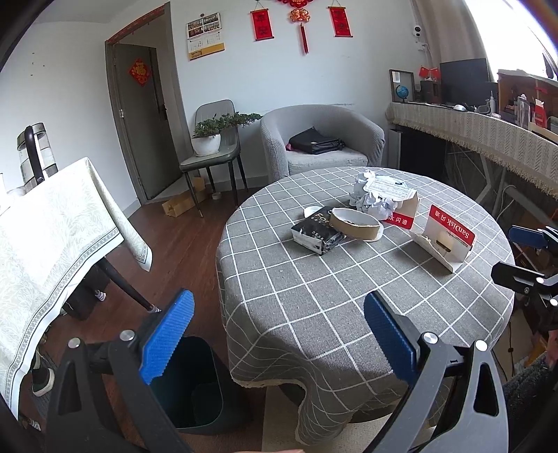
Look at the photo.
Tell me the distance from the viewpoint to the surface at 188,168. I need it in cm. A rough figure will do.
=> 135
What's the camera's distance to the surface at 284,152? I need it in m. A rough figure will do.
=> 1.08
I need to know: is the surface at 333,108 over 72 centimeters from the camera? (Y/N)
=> Y
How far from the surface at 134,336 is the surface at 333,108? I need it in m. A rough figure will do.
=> 1.68
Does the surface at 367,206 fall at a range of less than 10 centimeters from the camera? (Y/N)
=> N
